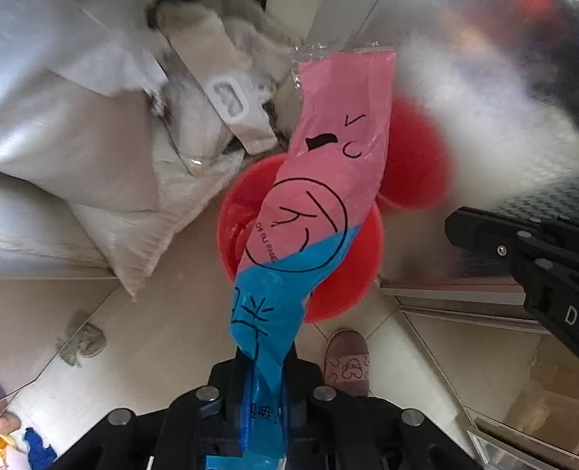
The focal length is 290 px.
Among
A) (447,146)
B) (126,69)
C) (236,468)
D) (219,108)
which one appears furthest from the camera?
(219,108)

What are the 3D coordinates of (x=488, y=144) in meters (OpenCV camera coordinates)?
(0.167, -0.079, 0.188)

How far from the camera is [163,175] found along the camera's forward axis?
0.411 meters

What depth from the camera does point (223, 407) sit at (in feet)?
0.229

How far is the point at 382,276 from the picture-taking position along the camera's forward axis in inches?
21.79

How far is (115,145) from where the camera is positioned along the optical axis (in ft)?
0.834

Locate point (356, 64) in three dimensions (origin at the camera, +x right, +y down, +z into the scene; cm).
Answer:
(3.2, -7.8, 11.1)

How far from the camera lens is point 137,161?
32.9 centimetres

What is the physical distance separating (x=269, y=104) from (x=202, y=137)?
109 mm

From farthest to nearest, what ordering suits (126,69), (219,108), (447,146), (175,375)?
(175,375)
(219,108)
(447,146)
(126,69)

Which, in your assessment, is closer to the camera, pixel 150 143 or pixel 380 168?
pixel 380 168

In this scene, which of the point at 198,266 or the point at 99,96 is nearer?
the point at 99,96

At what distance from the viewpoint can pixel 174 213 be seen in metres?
0.421

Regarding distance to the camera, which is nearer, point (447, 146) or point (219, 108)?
point (447, 146)

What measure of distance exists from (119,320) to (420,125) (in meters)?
0.617

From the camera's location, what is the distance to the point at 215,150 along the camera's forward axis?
42.5cm

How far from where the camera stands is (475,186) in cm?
22.9

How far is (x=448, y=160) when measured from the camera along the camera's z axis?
24.0 cm

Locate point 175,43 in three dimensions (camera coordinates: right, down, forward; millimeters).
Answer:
(-113, -208, 235)

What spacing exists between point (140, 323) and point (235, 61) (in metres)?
0.512

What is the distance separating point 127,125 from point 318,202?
26.0 centimetres

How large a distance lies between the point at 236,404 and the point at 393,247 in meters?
0.424

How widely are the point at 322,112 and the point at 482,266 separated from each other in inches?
11.08
